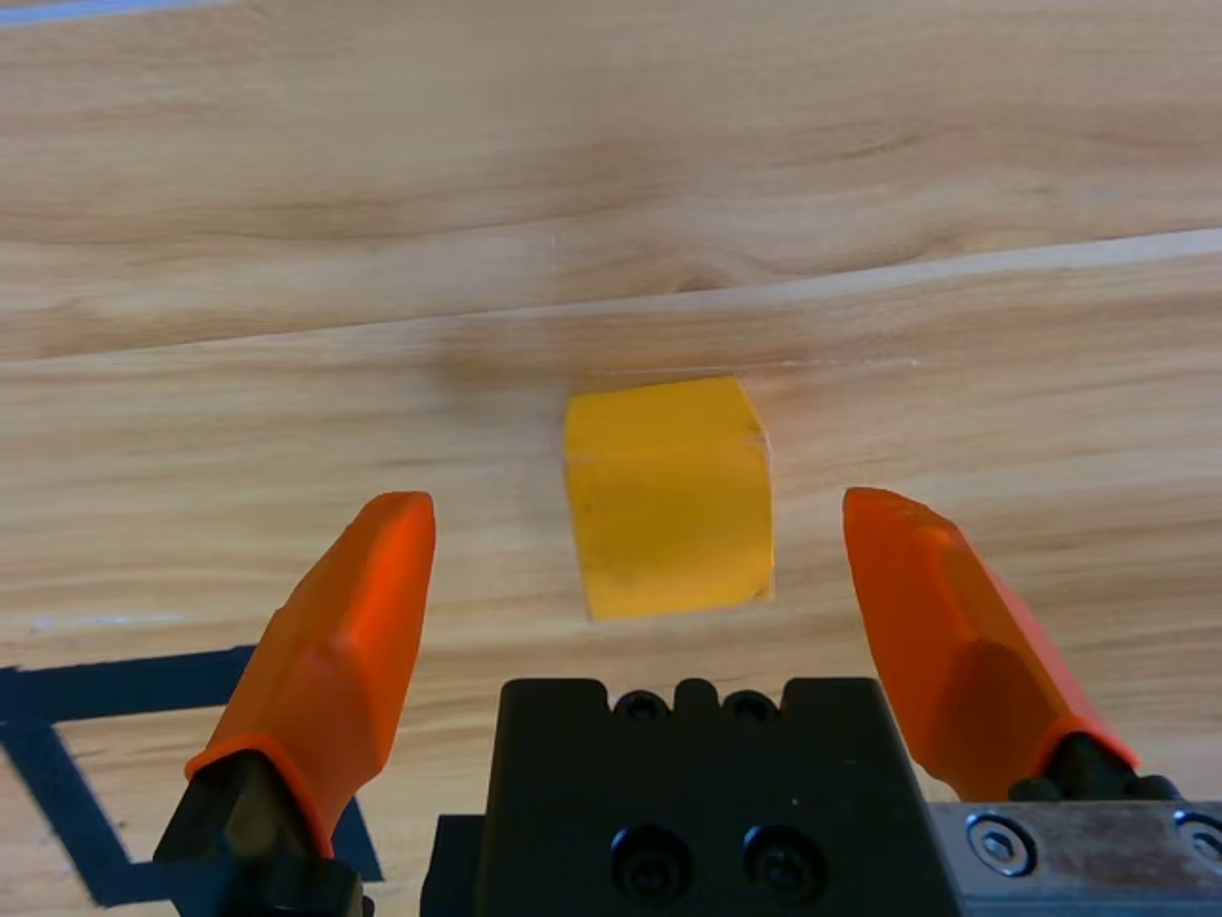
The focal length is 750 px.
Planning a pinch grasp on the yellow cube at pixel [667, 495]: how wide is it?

1.5 inches

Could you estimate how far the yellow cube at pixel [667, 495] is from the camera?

5.8 inches

